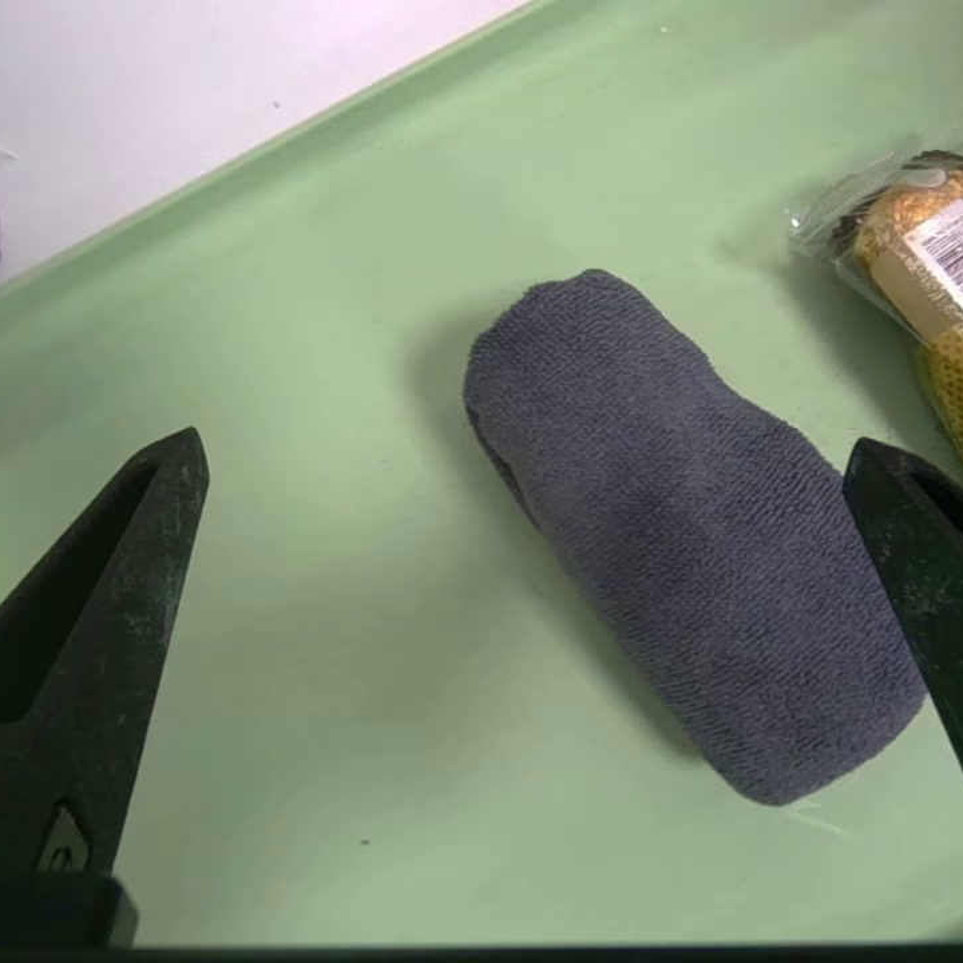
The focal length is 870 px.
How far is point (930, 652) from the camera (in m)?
0.102
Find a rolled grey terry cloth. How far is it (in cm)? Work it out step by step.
Pixel: (685, 535)
Opposite edges: (531, 289), (873, 756)
Size in pixels = √((873 - 531)² + (756 - 289)²) = 579 px
Physical size ≈ 12.0 cm
Distance = focal length · physical size / size in pixels = 870 · 12.0 / 579 = 18.0 cm
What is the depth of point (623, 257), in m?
0.237
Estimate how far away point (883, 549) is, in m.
0.112
